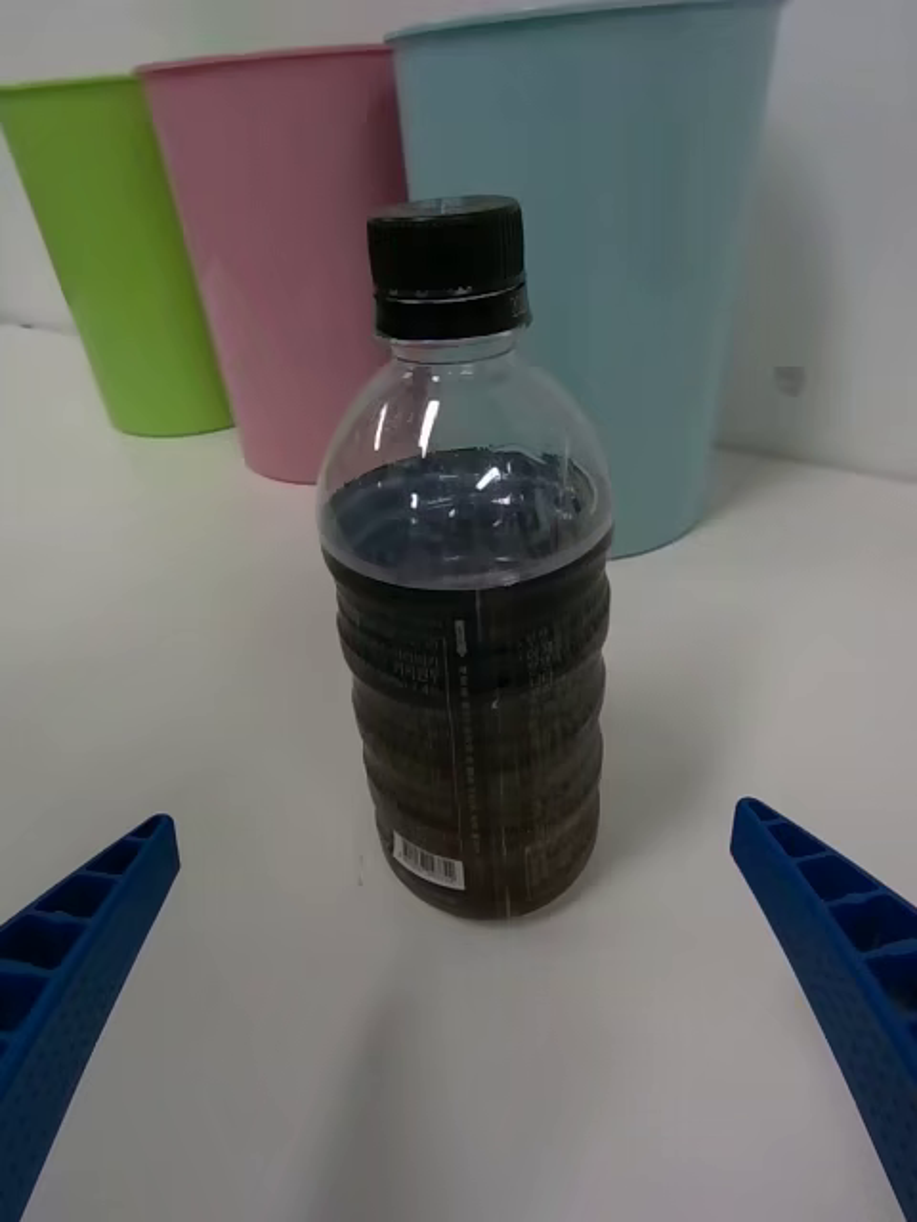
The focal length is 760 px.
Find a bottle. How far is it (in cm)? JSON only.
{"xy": [469, 592], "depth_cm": 15.3}
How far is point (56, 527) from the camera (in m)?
0.462
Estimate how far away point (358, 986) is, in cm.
20.9
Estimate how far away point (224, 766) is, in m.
0.283
